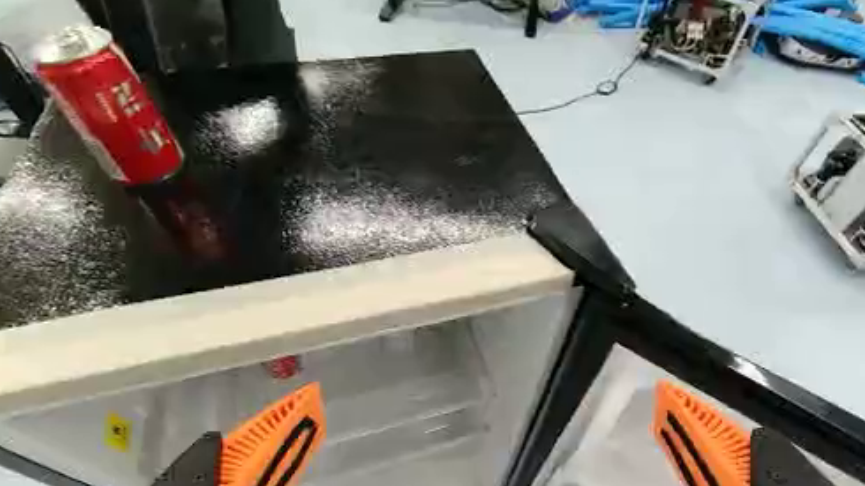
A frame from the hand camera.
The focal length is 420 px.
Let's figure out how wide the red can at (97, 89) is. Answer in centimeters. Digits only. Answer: 5.6
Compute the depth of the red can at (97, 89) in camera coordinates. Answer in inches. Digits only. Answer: 11.2
